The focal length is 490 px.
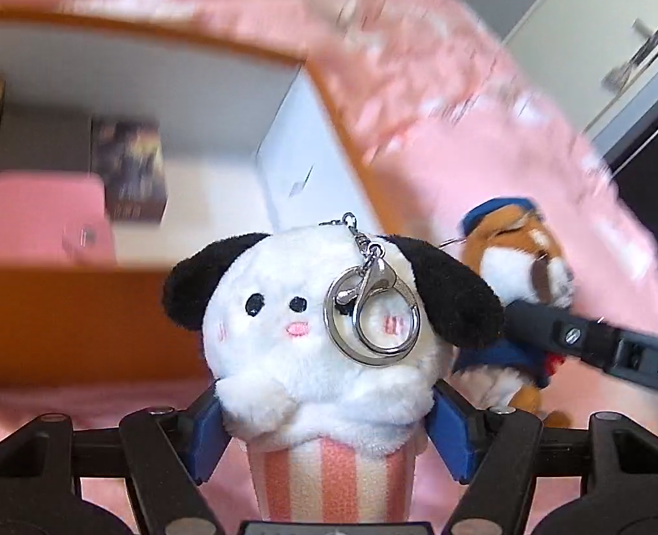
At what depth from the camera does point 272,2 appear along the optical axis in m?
0.502

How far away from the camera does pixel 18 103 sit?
0.298m

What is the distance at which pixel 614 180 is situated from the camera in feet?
6.502

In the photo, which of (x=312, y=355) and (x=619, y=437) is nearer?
(x=619, y=437)

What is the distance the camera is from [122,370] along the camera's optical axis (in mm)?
241

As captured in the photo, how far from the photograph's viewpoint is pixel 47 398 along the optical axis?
0.231 m

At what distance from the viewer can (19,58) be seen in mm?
270

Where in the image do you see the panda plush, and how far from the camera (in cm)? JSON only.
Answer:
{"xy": [522, 261], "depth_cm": 22.3}

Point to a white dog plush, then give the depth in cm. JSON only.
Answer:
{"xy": [320, 334], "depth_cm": 11.6}

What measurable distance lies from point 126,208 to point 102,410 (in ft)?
0.460

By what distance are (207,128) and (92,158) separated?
0.109 meters

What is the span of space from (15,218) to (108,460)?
0.196 meters

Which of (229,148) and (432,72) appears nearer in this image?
(229,148)

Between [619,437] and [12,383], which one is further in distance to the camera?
[12,383]

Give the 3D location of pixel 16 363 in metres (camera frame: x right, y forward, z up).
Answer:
(-0.153, 0.201, -0.046)

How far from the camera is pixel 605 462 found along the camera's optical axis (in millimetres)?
71

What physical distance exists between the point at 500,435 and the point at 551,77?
253.4 cm

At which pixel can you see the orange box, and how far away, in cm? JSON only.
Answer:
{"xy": [27, 323], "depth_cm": 18.0}

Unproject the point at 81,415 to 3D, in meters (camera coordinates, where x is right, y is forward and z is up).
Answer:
(-0.139, 0.240, -0.082)

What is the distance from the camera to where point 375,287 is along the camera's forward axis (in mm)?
120
